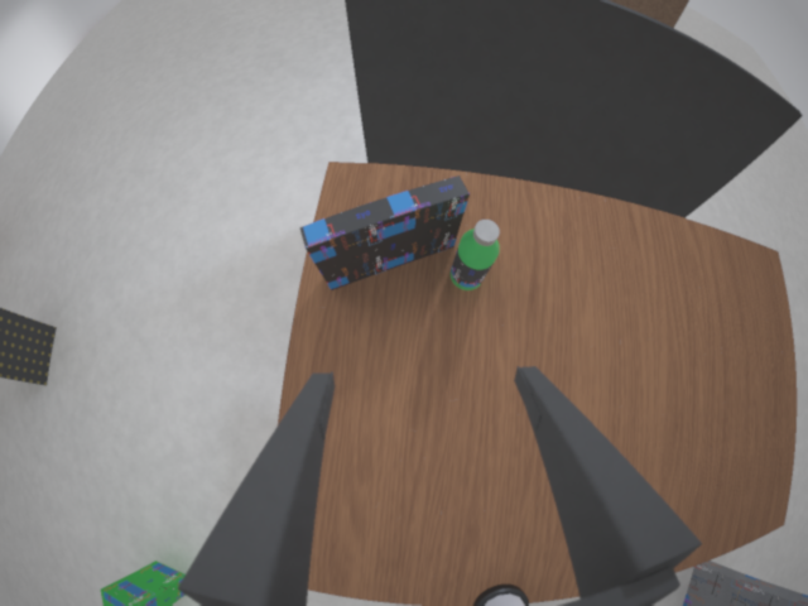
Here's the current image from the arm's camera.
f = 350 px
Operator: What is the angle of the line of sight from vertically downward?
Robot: 16 deg
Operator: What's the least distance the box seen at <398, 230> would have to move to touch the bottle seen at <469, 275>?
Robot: 2.3 centimetres
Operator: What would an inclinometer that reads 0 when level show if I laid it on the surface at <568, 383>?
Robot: 0 deg
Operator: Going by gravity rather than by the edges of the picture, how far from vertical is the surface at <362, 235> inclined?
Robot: 1 deg
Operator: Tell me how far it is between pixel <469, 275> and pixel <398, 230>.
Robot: 12.2 centimetres
